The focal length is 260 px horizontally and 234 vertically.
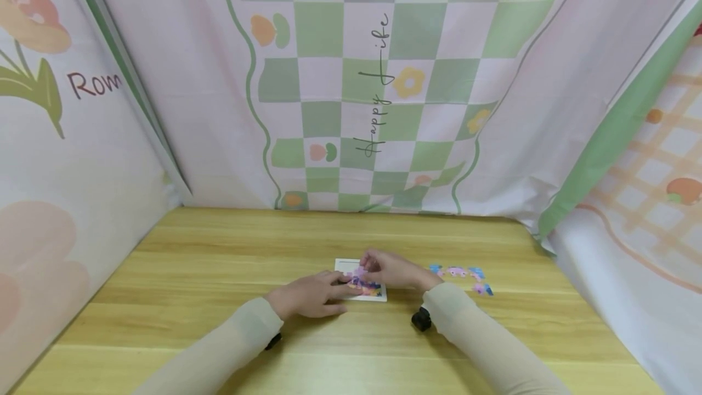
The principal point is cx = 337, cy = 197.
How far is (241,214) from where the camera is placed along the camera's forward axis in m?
0.751

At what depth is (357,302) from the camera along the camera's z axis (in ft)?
1.724

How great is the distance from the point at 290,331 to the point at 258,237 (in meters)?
0.280

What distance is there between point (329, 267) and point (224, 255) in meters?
0.250

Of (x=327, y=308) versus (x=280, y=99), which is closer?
(x=327, y=308)

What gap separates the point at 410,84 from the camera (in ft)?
1.618

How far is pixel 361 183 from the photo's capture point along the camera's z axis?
0.671 meters

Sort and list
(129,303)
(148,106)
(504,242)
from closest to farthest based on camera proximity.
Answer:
(129,303), (148,106), (504,242)

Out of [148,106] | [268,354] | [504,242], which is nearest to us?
[268,354]

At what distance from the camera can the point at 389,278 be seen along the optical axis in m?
0.507

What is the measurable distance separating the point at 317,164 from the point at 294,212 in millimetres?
207

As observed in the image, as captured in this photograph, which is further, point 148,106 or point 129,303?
point 148,106

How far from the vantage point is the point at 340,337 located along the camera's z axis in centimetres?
46.4

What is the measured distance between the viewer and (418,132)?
56.5 cm

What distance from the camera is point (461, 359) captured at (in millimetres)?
438

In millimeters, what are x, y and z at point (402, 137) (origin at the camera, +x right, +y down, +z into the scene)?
(141, -145, 571)

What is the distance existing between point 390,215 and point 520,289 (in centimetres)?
35.3

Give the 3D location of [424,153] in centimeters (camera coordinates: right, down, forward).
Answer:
(19.6, -11.1, 59.4)

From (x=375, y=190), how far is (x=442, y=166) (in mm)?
175

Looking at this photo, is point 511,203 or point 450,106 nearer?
point 450,106

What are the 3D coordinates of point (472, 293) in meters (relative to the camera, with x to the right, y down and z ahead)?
(0.282, 0.225, 0.551)

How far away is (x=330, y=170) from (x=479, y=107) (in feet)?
1.151

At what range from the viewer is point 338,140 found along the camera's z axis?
23.62 inches
